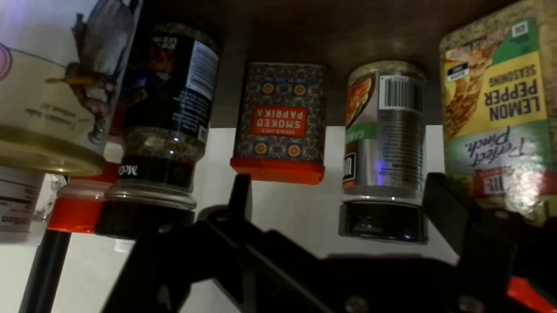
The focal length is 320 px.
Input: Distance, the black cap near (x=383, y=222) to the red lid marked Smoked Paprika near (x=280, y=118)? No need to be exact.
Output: roughly 10 centimeters
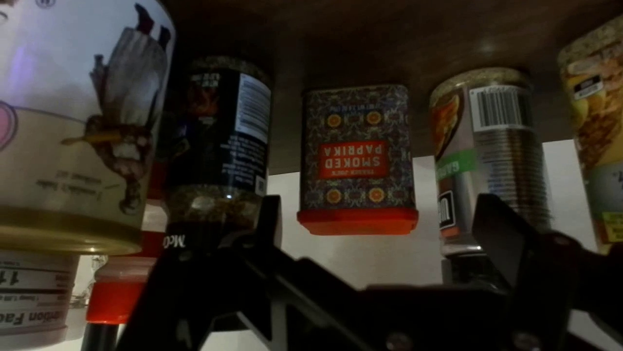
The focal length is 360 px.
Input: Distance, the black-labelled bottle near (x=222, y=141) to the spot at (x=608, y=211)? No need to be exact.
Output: roughly 17 centimeters
